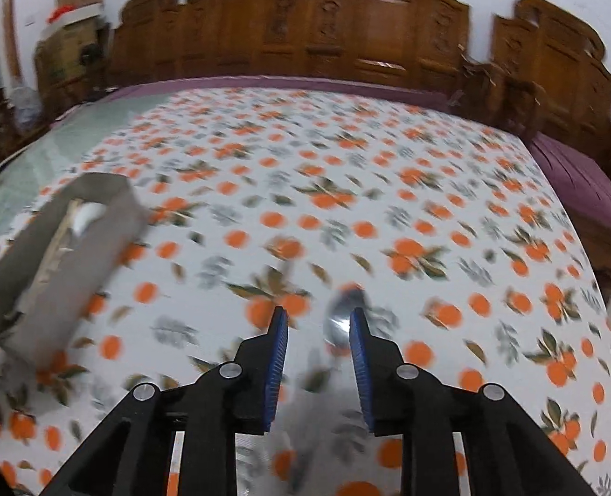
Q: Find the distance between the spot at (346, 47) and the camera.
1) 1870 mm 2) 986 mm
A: 2
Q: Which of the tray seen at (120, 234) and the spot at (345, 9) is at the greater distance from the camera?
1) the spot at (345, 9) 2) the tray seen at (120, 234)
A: 1
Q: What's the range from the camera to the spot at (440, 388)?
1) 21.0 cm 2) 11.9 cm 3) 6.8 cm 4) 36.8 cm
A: 3
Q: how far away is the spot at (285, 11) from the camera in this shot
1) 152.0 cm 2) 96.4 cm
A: 2
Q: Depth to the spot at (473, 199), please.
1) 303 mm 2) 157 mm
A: 1
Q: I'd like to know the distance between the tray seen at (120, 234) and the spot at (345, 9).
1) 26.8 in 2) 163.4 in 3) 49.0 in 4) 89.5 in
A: 3
